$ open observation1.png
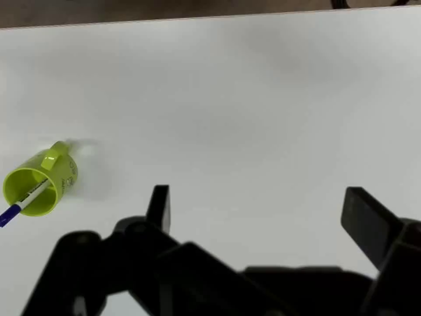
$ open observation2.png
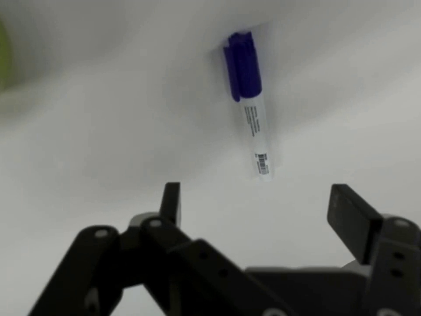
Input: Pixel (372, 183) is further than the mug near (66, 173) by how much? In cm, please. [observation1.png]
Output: 8.5 cm
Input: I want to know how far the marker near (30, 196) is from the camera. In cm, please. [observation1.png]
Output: 51.3 cm
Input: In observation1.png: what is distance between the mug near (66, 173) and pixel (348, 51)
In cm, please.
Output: 51.1 cm
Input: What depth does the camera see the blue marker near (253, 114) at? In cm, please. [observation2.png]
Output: 23.5 cm
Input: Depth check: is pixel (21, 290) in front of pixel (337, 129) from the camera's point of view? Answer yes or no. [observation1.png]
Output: No
